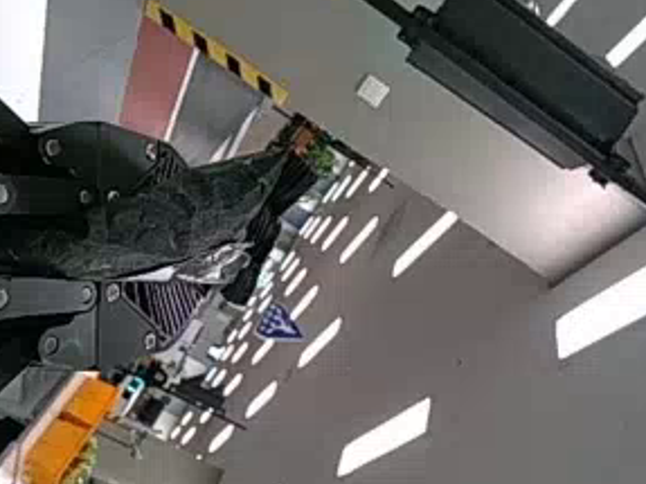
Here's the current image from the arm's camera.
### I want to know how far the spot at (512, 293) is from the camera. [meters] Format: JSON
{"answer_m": 3.11}

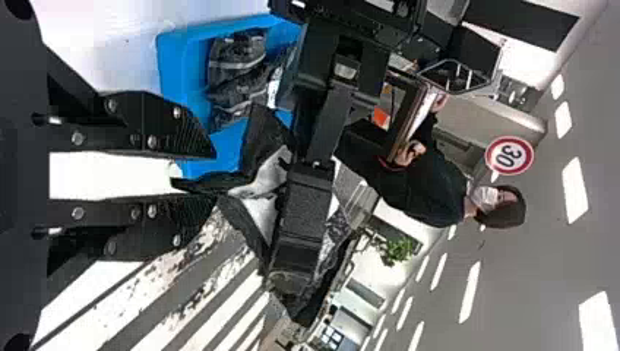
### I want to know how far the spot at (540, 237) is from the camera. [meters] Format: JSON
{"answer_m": 4.02}

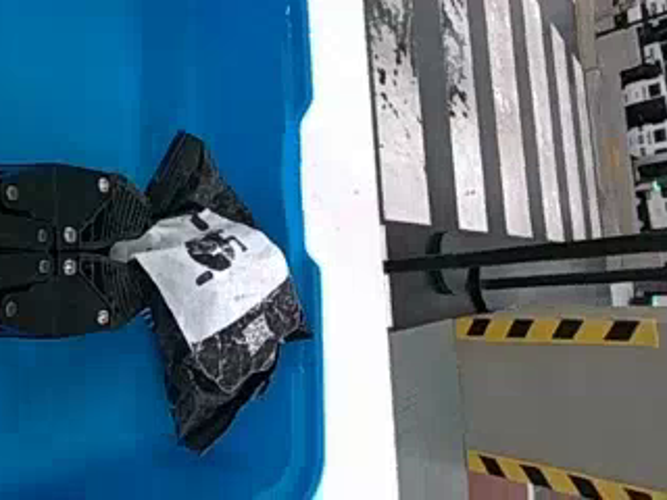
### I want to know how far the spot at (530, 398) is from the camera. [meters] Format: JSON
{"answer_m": 2.04}

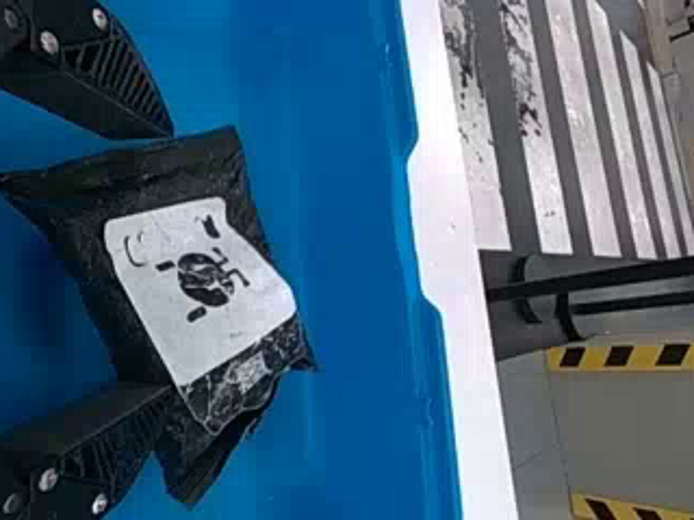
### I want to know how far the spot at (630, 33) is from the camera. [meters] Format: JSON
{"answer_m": 4.78}

